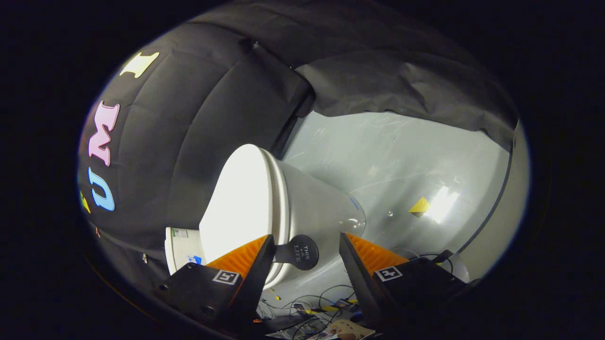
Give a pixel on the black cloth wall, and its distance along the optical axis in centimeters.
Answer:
(188, 118), 46.0 centimeters

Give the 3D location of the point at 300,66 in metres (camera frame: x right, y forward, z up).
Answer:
(-0.028, 0.552, 0.593)

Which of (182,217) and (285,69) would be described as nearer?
(285,69)

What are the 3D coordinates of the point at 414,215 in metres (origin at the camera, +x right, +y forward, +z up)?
(0.259, 0.296, -0.107)

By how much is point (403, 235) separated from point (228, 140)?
782 mm

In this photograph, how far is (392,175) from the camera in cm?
37.4

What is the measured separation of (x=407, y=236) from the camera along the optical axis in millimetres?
287

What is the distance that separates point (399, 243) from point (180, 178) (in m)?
0.913

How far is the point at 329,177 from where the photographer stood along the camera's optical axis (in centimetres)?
52.8

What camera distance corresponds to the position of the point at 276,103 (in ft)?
2.218

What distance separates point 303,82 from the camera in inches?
26.66

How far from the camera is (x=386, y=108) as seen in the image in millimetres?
461

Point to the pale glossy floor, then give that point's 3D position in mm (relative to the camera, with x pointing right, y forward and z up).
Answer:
[401,160], at (261, 368, 51)

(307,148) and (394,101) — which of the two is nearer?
(394,101)

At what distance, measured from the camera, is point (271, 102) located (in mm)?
658

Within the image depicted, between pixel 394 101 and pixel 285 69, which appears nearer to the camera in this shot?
pixel 394 101

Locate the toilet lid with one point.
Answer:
[238,203]

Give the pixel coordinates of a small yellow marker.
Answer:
(419,206)

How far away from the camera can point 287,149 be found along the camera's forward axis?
74.2 cm

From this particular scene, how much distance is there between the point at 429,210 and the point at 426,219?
0.027 meters

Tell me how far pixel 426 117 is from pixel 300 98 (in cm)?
62.6
